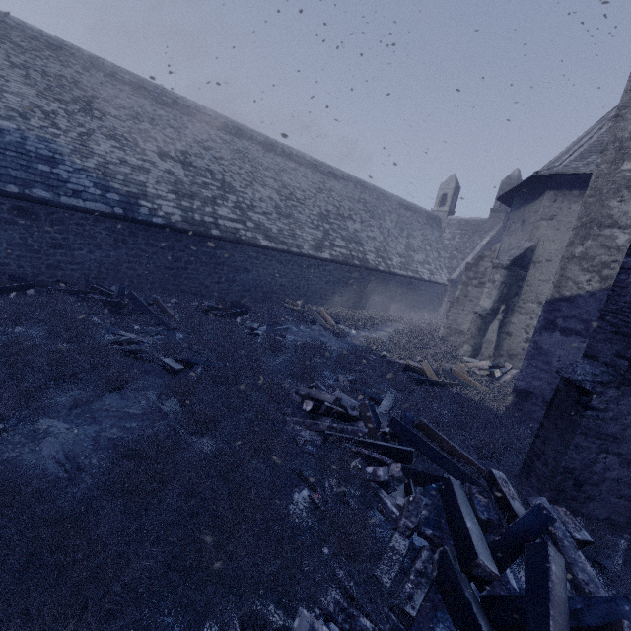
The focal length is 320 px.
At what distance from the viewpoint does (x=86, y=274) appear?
399 inches

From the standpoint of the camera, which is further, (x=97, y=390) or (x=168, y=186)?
(x=168, y=186)

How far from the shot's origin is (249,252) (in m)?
13.3

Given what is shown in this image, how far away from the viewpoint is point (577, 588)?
11.2 ft

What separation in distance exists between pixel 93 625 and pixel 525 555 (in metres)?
3.76

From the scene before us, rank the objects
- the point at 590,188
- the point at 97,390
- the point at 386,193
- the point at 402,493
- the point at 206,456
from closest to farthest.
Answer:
the point at 206,456 < the point at 402,493 < the point at 97,390 < the point at 590,188 < the point at 386,193

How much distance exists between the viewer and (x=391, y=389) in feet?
25.3

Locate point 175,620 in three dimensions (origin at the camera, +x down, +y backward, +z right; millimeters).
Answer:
(2392, -2473, -1101)

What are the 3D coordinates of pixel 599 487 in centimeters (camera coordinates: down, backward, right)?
(232, -425, 384)

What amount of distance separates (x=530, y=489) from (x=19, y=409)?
712cm

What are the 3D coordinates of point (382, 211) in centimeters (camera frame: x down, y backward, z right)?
(-769, -2333, 492)

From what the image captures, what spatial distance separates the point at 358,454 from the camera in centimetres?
470

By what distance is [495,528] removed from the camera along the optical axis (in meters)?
3.84

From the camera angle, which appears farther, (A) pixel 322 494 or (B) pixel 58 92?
(B) pixel 58 92

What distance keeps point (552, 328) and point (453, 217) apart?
26180 millimetres

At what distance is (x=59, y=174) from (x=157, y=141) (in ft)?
15.3

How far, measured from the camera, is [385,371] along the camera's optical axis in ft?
27.6

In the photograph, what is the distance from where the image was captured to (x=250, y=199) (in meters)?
14.7

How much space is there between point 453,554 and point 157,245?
11649mm

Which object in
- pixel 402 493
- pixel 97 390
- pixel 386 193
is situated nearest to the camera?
pixel 402 493

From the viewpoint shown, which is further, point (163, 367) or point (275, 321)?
point (275, 321)

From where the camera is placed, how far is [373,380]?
755 centimetres

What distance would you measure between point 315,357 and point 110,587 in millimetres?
6821
